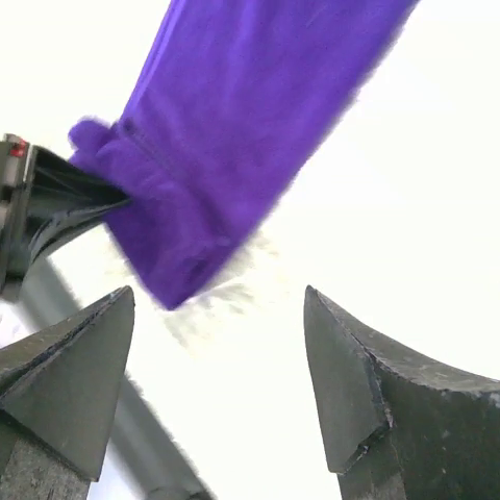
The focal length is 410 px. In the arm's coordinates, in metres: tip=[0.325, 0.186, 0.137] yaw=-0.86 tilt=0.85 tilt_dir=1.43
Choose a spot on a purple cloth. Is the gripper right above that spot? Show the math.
Purple cloth: at (247, 80)
Going straight down, the gripper lands at: (350, 232)
Gap right in the image ≈ -0.071 m
Gap up in the image ≈ 0.090 m
Image right, in the arm's axes = (cos(yaw), sin(yaw)) = (cos(-0.86), sin(-0.86)) = (0.652, -0.758)
Image up, in the arm's axes = (-sin(yaw), cos(yaw)) = (0.758, 0.652)
Move = gap right × image right + gap up × image up = -0.071 × (0.652, -0.758) + 0.090 × (0.758, 0.652) = (0.022, 0.112) m
Target = tip + move = (0.325, 0.186) + (0.022, 0.112) = (0.347, 0.298) m
Distance to move = √(0.022² + 0.112²) = 0.114 m
Lined up (within 0.02 m)? 0.114 ≥ 0.02, so no
